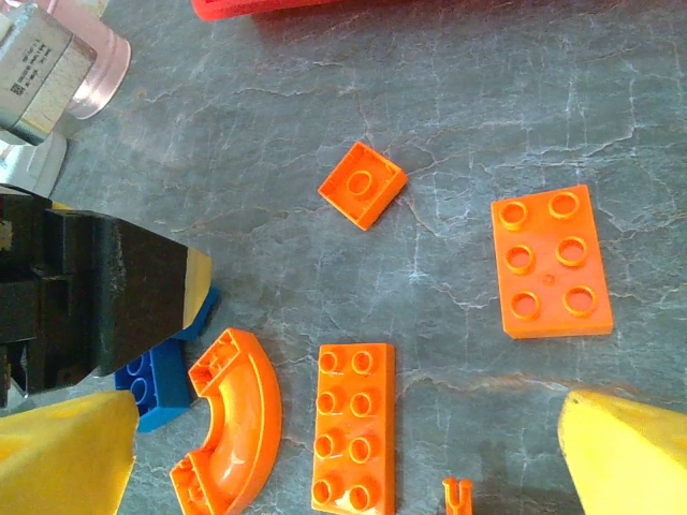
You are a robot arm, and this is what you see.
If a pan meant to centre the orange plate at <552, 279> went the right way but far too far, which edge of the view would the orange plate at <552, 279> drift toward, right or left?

left

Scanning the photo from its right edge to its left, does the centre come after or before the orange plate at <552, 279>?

after

